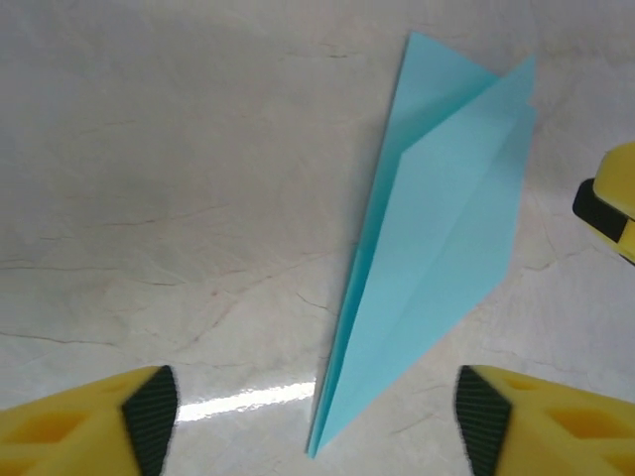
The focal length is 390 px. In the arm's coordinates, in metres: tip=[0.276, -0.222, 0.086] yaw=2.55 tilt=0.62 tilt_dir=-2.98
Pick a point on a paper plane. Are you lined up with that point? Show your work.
Paper plane: at (437, 248)
Spot straight below the gripper: (233, 322)
Offset right in the image ≈ 0.103 m
Offset up in the image ≈ 0.026 m
Image right, in the arm's axes = (cos(yaw), sin(yaw)) = (cos(2.55), sin(2.55)) = (-0.830, 0.558)
Image up, in the arm's axes = (-sin(yaw), cos(yaw)) = (-0.558, -0.830)
Move = offset right × image right + offset up × image up = 0.103 × (-0.830, 0.558) + 0.026 × (-0.558, -0.830) = (-0.100, 0.036) m
New position = tip + move = (0.276, -0.222) + (-0.100, 0.036) = (0.176, -0.186) m
Distance to move = √((-0.100)² + 0.036²) = 0.106 m
Lined up (within 0.02 m)? 0.106 ≥ 0.02, so no
